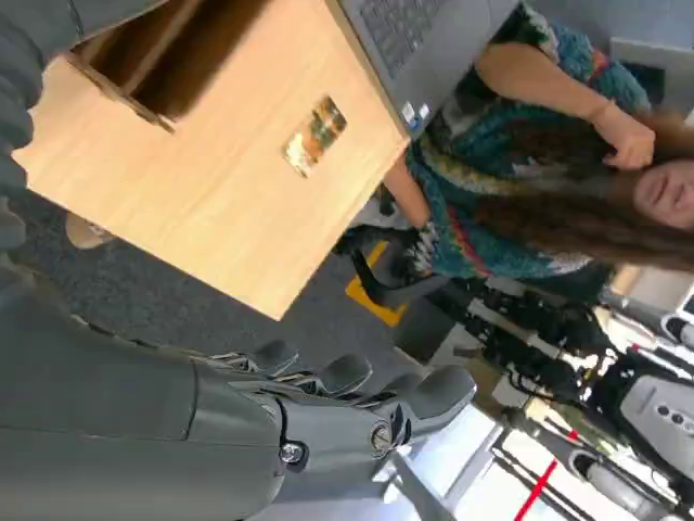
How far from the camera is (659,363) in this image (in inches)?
66.71

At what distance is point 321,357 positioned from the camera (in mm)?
2202

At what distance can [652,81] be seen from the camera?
2838mm

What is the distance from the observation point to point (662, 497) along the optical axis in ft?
4.951

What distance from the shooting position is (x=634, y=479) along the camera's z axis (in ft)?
5.131

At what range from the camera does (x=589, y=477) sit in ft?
5.282
